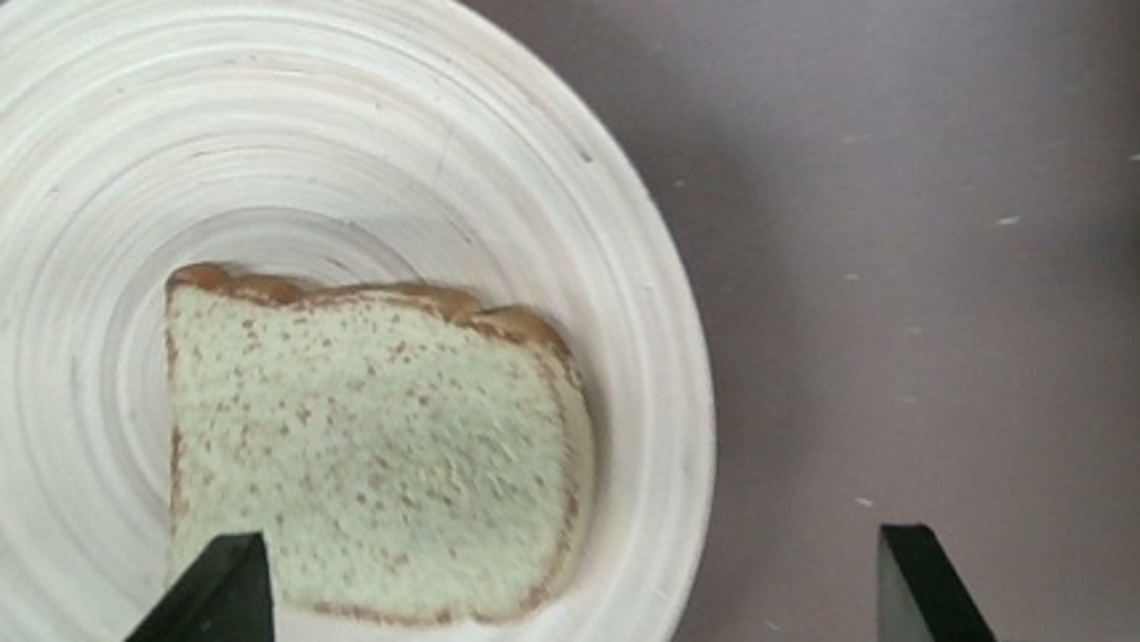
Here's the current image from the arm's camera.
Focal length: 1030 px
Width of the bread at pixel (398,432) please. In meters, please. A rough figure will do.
0.14
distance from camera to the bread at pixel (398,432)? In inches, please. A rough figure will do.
13
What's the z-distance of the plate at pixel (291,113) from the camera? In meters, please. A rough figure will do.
0.34
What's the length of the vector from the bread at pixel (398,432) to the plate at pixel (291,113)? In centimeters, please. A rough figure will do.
11
